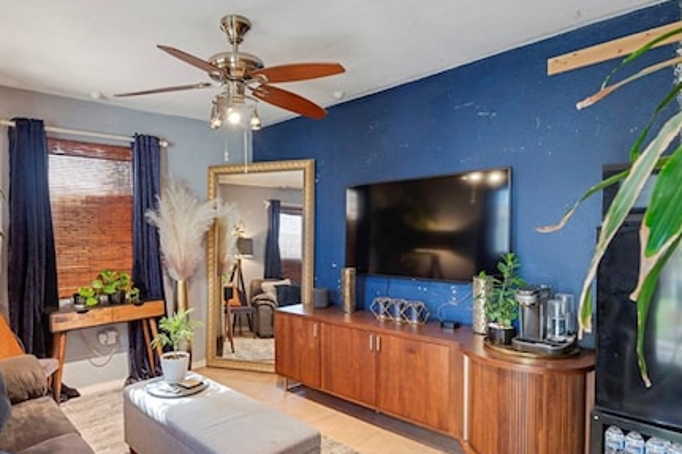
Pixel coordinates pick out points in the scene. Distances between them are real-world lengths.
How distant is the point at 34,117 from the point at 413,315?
347cm

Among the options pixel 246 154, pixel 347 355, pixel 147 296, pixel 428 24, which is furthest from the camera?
pixel 246 154

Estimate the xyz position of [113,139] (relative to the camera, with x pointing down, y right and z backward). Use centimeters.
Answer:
(-81, -214, -365)

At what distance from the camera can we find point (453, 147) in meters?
3.18

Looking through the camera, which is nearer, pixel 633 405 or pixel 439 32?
pixel 633 405

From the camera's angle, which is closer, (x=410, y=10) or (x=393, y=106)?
(x=410, y=10)

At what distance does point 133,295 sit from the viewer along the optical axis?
364 cm

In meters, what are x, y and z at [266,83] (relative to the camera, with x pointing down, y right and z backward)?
(-0.81, -0.43, -2.30)

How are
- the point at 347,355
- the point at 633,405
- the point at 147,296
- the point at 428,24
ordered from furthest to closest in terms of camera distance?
the point at 147,296, the point at 347,355, the point at 428,24, the point at 633,405

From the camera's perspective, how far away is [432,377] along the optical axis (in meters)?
2.78

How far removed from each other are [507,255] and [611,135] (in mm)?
874

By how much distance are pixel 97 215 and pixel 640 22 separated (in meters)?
4.11

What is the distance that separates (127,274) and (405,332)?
2.58 m

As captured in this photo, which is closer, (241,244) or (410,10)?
(410,10)

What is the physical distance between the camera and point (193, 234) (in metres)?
3.86

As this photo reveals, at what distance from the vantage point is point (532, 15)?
8.05 ft

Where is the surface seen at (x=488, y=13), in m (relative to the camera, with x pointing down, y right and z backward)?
(-1.17, 0.78, -2.40)

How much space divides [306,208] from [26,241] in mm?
2395

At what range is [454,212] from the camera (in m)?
3.10

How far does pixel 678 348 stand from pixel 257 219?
3.19 m

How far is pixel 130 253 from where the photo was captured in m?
3.82

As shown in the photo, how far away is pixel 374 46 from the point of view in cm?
273

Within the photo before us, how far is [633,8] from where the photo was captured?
8.11 feet
